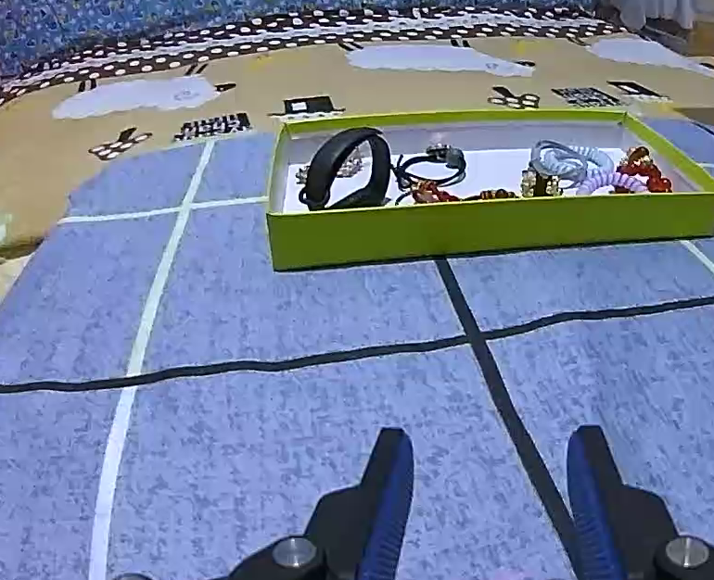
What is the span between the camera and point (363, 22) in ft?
4.233

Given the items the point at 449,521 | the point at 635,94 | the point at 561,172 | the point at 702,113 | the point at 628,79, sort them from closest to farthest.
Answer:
the point at 449,521, the point at 561,172, the point at 702,113, the point at 635,94, the point at 628,79

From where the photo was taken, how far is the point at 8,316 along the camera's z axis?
0.943 ft

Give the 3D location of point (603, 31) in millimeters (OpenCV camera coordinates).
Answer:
(604, -681, 1267)

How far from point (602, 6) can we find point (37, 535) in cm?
171.8

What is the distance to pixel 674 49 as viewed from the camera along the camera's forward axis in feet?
3.800

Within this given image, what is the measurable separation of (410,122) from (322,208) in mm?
143

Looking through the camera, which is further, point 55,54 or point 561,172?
point 55,54

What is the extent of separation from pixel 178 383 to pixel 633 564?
0.207 meters

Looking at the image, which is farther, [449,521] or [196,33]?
[196,33]

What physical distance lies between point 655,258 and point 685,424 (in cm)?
13.3

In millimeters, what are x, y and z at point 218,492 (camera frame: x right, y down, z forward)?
(-52, 71, 193)

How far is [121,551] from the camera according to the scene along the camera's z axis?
171 mm

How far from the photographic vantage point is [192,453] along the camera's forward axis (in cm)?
20.8

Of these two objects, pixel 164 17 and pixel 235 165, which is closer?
pixel 235 165

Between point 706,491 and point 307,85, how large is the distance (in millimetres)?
837

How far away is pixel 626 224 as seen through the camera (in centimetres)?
30.6

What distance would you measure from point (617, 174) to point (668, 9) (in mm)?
1168

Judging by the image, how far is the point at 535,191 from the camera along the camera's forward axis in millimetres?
355

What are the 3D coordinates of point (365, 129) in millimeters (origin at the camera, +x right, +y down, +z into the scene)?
(3, -95, 330)

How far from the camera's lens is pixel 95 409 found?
229 mm

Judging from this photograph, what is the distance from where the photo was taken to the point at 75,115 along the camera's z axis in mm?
854

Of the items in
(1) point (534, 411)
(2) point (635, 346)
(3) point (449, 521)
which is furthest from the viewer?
(2) point (635, 346)
